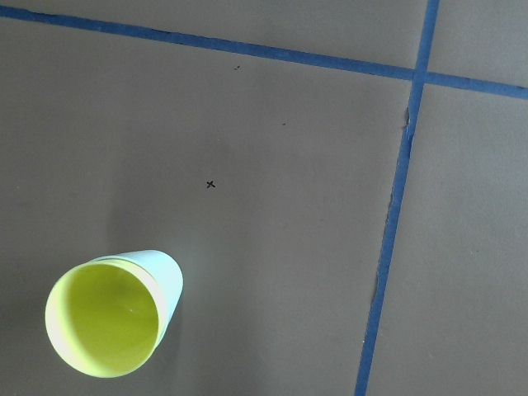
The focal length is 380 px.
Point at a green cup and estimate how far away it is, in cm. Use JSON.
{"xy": [110, 307], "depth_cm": 31.9}
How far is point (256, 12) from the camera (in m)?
0.33
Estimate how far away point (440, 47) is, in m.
0.33
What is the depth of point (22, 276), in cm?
35.1
